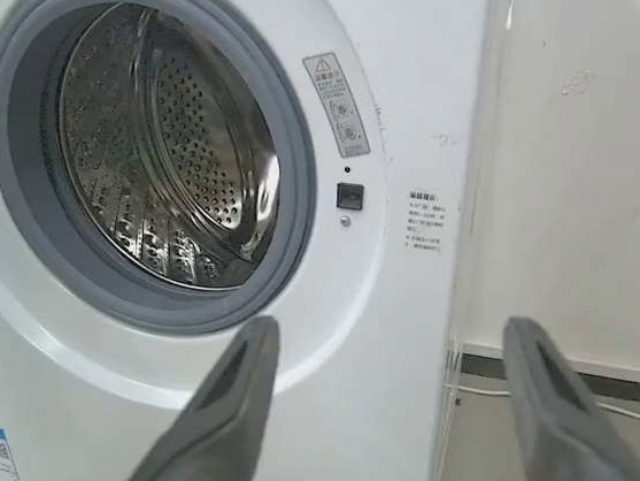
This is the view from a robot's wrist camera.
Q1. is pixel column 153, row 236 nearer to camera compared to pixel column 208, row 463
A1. No.

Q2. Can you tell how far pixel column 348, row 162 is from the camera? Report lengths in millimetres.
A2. 471 mm from the camera.

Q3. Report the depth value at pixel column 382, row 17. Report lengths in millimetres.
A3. About 410 mm.

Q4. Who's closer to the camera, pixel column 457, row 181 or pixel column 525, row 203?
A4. It looks like pixel column 457, row 181 is nearer.

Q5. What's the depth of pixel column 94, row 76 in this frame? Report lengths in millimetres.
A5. The depth is 670 mm.

